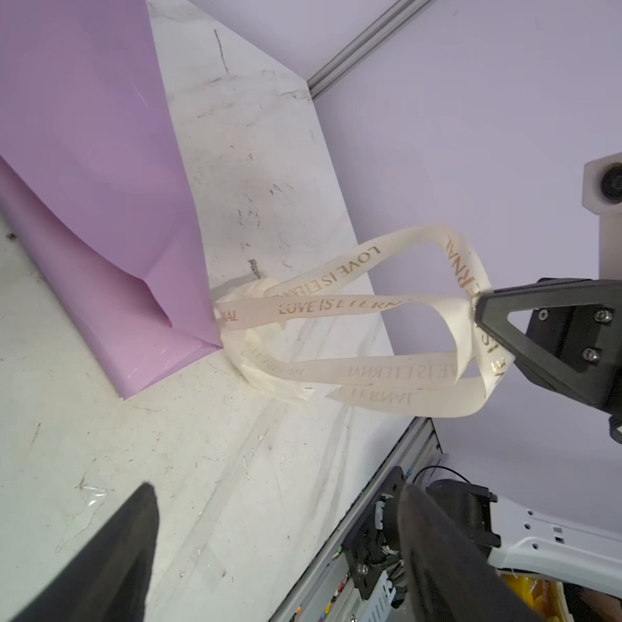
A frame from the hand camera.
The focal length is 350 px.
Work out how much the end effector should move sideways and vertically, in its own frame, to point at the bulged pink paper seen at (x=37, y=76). left 163 millimetres, up 112 millimetres
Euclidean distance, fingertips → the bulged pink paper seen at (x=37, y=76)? about 295 millimetres
